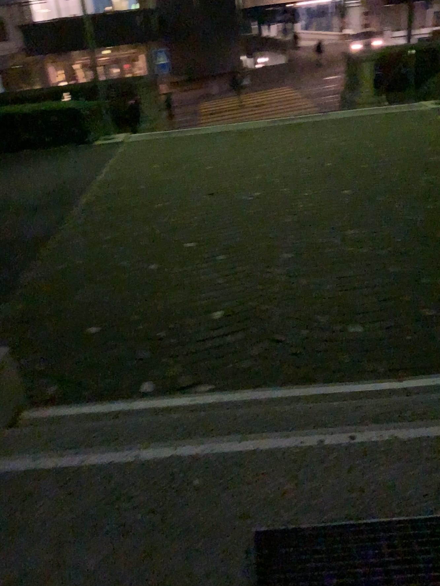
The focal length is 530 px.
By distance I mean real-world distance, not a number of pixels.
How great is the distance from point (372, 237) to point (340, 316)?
1.34m

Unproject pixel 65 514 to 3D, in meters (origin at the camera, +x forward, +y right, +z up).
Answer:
(1.69, -0.49, -0.70)

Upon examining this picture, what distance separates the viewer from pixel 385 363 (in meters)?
2.87

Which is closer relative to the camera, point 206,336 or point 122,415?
point 122,415

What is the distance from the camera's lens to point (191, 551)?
4.99 feet

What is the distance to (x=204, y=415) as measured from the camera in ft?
7.47

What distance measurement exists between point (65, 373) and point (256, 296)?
139 centimetres

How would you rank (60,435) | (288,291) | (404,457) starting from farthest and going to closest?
(288,291), (60,435), (404,457)

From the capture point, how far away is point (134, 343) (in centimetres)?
334

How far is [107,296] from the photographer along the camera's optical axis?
3975 millimetres

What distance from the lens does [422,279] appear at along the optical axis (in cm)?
368

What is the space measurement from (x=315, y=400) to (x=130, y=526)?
106 cm

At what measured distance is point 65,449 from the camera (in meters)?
2.05

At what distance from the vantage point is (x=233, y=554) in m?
1.49

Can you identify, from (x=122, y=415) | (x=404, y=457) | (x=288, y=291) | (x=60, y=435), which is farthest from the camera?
(x=288, y=291)

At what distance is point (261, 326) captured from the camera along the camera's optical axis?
132 inches

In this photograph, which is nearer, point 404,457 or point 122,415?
point 404,457

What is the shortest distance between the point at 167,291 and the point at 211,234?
112cm

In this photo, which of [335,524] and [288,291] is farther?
[288,291]

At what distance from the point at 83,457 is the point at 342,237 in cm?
323

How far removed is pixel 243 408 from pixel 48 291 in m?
2.38

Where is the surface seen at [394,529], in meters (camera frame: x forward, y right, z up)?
(1.50, 0.49, -0.66)

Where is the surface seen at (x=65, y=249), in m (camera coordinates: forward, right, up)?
(4.95, -1.45, 0.41)
